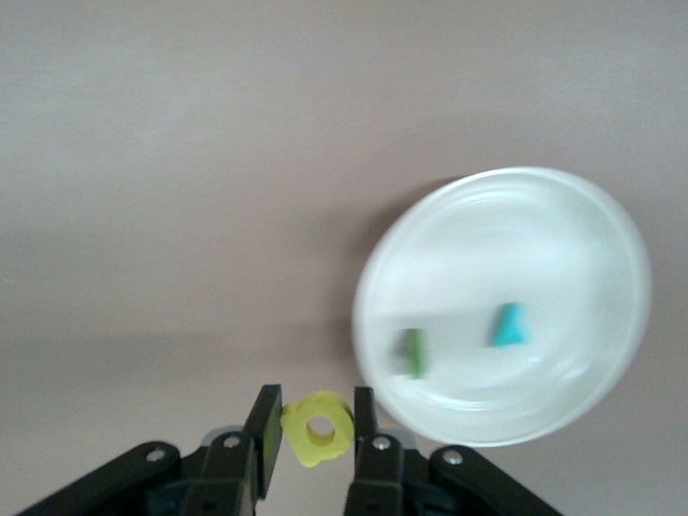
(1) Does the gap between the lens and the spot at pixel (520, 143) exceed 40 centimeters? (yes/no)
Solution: No.
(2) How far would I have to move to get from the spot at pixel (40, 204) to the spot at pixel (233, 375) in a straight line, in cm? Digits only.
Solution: 16.7
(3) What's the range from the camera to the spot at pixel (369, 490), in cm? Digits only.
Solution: 9.1
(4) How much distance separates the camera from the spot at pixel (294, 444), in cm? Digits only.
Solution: 15.0
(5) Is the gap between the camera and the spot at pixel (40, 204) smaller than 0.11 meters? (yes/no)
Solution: No.
